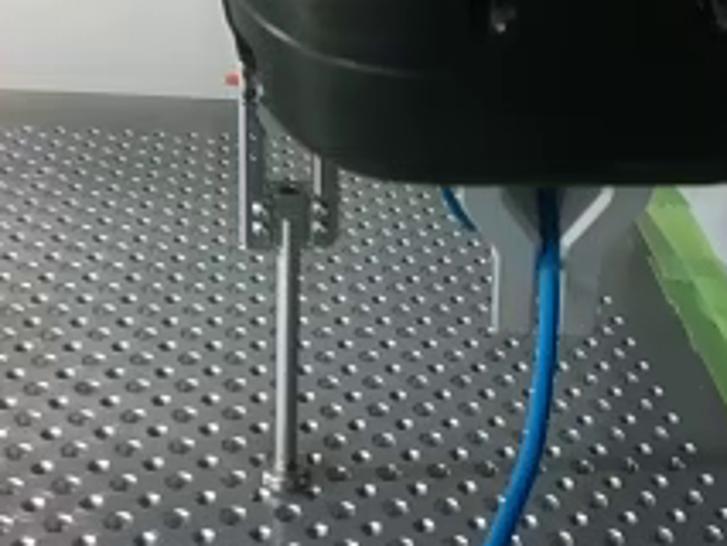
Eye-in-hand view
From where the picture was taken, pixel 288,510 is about 394 millimeters away.
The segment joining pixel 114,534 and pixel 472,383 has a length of 168 millimeters.
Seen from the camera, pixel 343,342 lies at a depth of 490 millimeters.
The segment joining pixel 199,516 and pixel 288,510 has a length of 32 millimeters.
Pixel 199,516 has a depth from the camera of 386 millimeters.
